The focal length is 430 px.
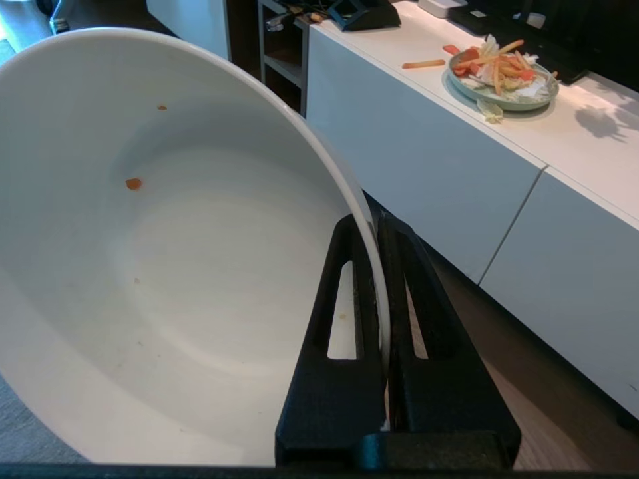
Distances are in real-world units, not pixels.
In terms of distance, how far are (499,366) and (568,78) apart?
0.58 metres

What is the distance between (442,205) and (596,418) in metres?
0.50

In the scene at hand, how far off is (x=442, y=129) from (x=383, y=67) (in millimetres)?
167

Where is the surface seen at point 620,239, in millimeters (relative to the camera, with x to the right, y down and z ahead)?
(414, 0, 572)

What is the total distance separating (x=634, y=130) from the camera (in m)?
0.71

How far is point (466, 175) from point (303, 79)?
18.88 inches

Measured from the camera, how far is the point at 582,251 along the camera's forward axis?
2.050ft

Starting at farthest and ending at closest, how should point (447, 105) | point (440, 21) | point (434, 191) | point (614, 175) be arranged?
point (440, 21) → point (434, 191) → point (447, 105) → point (614, 175)

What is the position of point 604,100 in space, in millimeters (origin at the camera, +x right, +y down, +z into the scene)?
(525, -257, 768)

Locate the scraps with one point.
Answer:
(134, 184)

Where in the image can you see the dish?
(132, 265)

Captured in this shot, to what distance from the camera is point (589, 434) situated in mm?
774

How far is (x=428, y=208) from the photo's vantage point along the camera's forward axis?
0.86 m

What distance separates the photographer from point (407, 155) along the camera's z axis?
33.15 inches

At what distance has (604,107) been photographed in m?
0.75

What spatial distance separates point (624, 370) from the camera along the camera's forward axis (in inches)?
25.84

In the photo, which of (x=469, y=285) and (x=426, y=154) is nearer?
(x=426, y=154)

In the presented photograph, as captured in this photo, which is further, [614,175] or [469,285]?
[469,285]

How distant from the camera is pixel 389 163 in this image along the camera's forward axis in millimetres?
900
